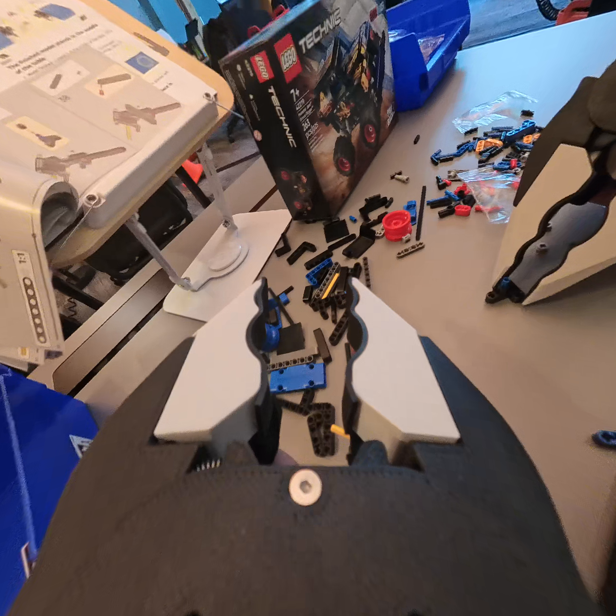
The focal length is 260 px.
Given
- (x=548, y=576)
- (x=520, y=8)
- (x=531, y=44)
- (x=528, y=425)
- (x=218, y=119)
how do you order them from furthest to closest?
(x=520, y=8) > (x=531, y=44) > (x=218, y=119) > (x=528, y=425) > (x=548, y=576)

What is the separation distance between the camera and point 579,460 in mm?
150

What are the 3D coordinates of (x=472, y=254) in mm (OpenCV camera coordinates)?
(161, -53, 254)

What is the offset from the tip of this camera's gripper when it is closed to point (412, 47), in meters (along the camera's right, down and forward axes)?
(0.156, -0.374, 0.234)

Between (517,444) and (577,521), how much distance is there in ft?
0.485

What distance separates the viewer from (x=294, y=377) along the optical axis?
24.6 cm

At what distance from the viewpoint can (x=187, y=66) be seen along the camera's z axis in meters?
0.338

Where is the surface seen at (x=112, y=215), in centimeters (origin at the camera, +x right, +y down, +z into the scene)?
(-18.6, -8.8, 24.5)

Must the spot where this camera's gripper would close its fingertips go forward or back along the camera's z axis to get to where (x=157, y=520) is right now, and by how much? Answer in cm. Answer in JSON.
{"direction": "back", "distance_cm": 10.7}

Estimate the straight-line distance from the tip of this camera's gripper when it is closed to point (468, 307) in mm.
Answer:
160

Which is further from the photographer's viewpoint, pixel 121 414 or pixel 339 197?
pixel 339 197

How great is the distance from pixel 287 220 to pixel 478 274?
28.3 centimetres

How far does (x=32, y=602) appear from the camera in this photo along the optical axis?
0.130 feet

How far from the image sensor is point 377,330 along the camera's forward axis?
9.5 centimetres

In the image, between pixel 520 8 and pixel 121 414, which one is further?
pixel 520 8

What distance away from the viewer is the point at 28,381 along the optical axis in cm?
30.8

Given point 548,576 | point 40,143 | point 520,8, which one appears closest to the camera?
point 548,576

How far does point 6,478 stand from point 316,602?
501mm

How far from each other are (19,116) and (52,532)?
364mm

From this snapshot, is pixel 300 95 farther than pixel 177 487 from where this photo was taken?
Yes

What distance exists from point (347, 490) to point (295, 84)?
33.8 centimetres

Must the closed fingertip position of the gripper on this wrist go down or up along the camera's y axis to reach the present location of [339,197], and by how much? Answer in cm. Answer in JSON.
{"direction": "up", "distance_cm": 14.3}

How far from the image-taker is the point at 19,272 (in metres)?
0.197

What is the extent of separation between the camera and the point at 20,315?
0.683 ft

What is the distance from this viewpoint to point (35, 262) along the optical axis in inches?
7.63

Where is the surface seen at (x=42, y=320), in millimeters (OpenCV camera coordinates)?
(-214, 10, 208)

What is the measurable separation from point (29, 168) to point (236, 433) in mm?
313
